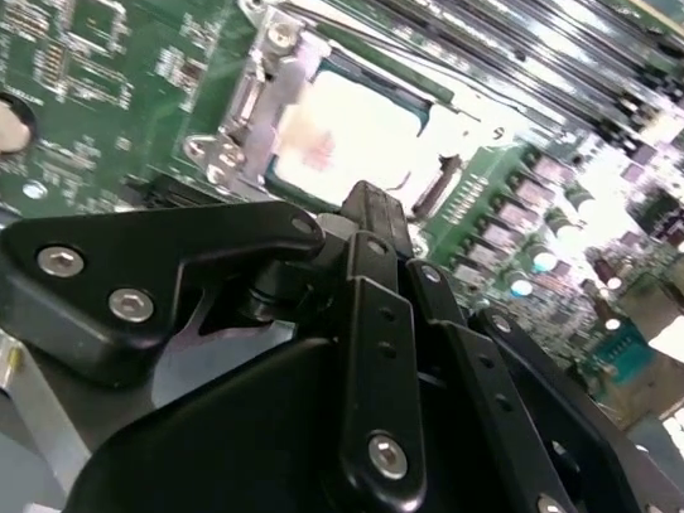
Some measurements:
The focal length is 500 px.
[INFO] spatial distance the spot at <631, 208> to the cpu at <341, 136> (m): 0.116
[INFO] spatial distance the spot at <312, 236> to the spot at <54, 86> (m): 0.126
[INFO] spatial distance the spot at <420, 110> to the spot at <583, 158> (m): 0.064
